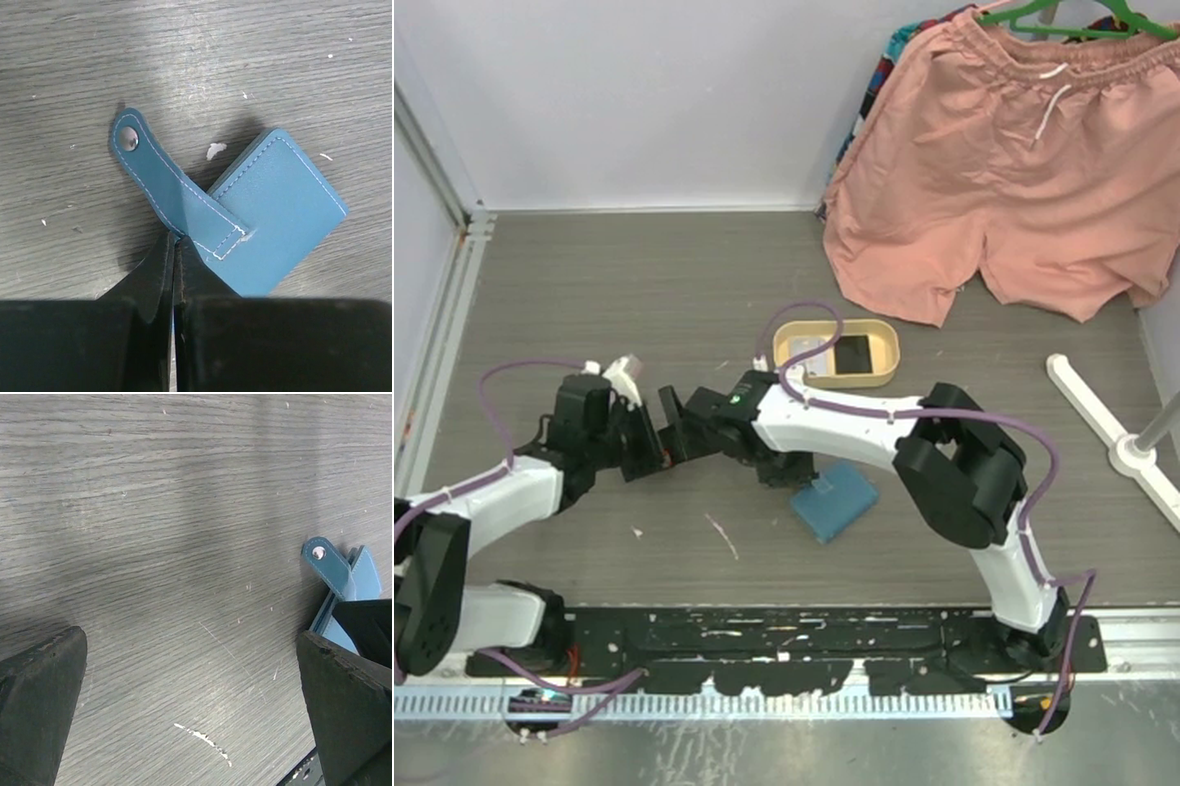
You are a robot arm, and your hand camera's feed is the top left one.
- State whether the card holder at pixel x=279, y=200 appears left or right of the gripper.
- Right.
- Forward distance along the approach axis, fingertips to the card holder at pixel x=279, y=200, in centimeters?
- 1.9cm.
